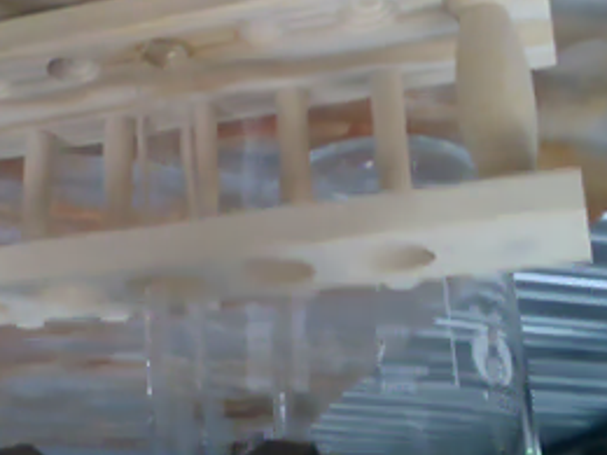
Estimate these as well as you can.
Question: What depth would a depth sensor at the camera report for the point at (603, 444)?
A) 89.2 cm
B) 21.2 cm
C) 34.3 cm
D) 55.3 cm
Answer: A

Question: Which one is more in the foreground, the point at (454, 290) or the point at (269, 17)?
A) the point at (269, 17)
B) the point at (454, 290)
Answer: A

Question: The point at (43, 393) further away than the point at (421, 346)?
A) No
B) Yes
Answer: B

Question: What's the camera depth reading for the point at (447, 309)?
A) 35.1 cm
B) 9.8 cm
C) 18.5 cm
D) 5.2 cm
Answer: A

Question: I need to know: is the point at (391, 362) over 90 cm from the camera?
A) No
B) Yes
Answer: A

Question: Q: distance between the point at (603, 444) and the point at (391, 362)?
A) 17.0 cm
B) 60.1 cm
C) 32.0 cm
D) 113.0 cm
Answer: B

